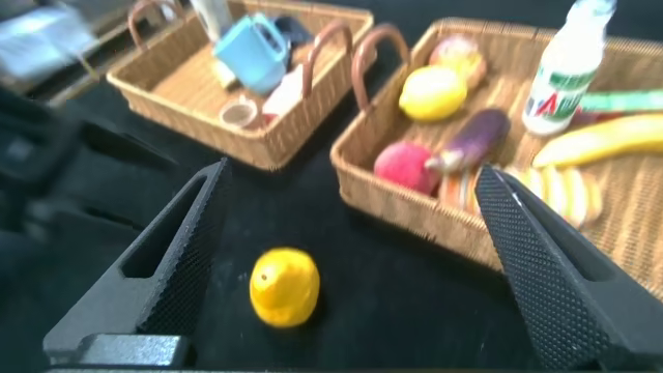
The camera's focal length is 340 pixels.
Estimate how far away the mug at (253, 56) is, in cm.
56.9
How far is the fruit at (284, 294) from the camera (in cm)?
31.8
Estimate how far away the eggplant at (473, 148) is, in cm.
34.0
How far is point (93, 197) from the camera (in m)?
0.51
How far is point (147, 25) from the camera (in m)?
2.20
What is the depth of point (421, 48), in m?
0.45
